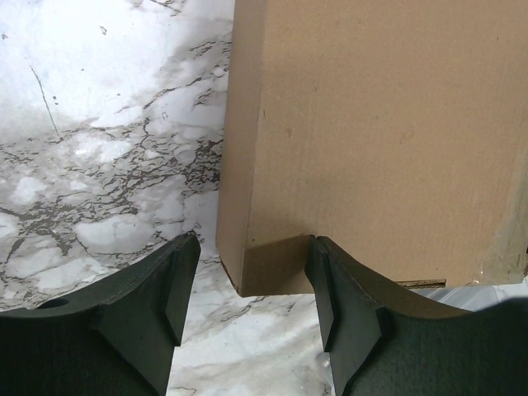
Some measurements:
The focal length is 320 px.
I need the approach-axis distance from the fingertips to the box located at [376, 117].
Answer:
4 centimeters
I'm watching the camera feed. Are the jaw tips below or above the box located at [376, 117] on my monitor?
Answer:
below
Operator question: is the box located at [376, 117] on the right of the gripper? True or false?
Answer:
true
